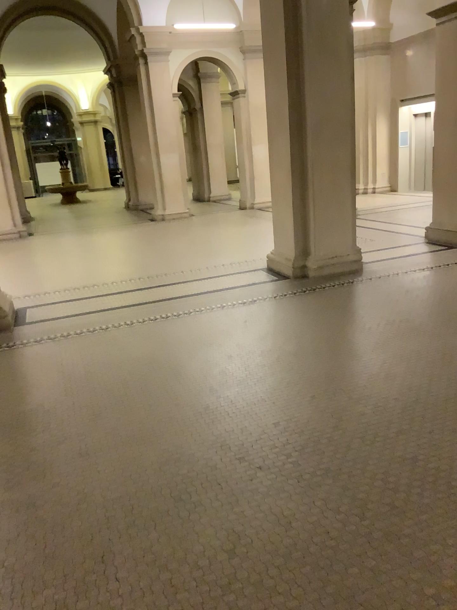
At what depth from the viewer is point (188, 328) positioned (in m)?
4.70

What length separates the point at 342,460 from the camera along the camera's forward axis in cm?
260

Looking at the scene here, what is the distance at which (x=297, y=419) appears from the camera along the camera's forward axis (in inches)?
119

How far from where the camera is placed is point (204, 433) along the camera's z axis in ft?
9.71

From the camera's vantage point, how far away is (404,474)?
2.44 meters

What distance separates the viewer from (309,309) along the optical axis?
4.94 m

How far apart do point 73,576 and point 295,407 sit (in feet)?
5.27

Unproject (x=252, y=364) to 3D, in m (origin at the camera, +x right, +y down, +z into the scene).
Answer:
(0.19, 0.50, 3.81)

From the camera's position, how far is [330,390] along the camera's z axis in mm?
3328

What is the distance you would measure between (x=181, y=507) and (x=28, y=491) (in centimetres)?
82

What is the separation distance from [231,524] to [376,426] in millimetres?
1089

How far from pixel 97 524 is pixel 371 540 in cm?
119

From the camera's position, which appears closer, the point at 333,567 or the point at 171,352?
the point at 333,567

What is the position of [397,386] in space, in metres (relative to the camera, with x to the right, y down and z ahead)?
(1.11, 0.57, 3.30)

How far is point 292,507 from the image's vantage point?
2283 mm

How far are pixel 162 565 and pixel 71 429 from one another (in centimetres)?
136

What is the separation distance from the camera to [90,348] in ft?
14.7

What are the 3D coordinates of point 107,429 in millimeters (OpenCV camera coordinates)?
(-738, 800, 3105)

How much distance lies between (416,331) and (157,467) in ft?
8.26

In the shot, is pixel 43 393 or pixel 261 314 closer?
pixel 43 393

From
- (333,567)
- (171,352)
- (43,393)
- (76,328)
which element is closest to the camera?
(333,567)

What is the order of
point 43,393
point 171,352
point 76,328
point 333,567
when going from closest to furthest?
point 333,567 → point 43,393 → point 171,352 → point 76,328

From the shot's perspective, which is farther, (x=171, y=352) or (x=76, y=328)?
(x=76, y=328)
